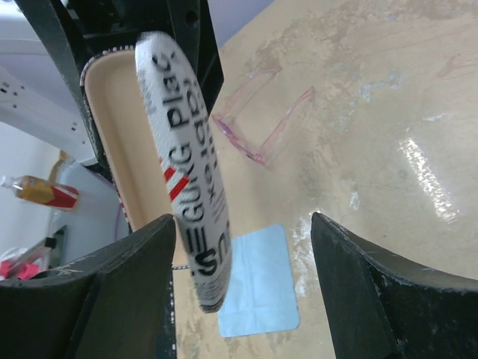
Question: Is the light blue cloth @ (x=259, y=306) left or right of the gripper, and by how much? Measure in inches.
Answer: right: 0.8

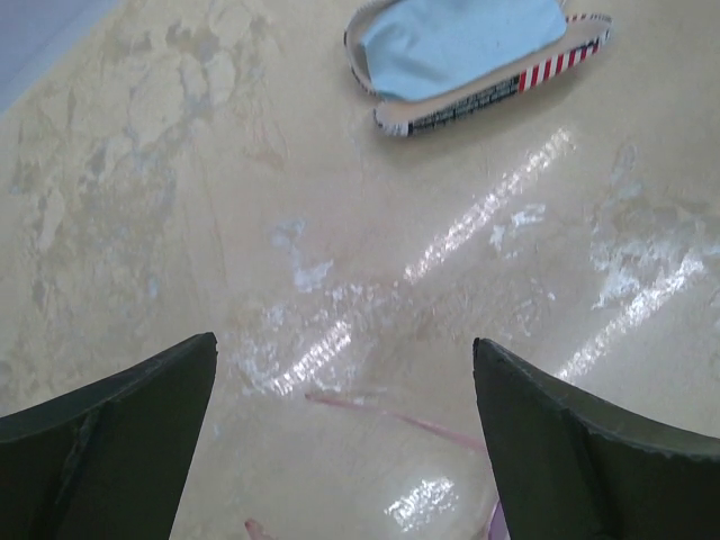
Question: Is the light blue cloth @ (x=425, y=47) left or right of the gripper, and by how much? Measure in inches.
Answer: right: 2.0

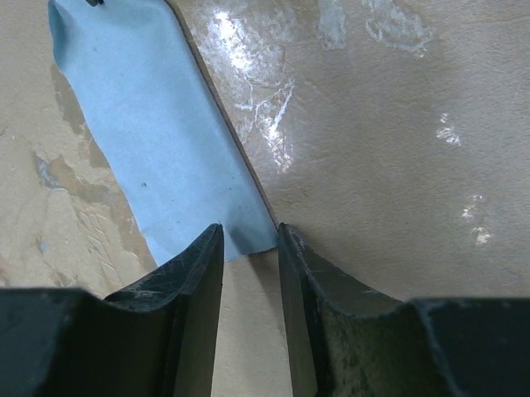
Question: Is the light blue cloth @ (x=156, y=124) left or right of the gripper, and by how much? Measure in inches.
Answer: left: 1.7

